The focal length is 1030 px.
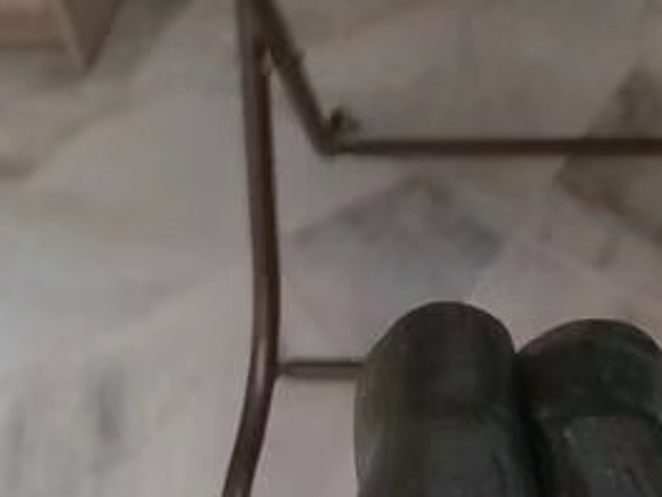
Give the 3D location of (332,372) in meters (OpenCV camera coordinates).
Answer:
(0.000, 0.095, 0.778)

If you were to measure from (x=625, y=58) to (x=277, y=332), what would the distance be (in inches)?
25.22

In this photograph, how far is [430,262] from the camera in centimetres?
101.5

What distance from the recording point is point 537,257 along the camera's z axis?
39.50 inches

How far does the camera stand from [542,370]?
0.285 feet

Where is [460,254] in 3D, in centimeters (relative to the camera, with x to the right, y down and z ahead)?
(12.8, 0.6, 101.9)

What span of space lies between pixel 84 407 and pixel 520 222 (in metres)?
0.463

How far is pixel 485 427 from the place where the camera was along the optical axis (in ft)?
0.246

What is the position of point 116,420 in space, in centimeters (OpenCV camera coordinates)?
(-19.5, 15.6, 93.9)

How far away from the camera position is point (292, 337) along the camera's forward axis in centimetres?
97.5

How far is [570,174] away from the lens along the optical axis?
42.55 inches

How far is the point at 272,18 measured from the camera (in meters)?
0.649

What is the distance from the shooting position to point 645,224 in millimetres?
1015

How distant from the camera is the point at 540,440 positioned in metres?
0.077
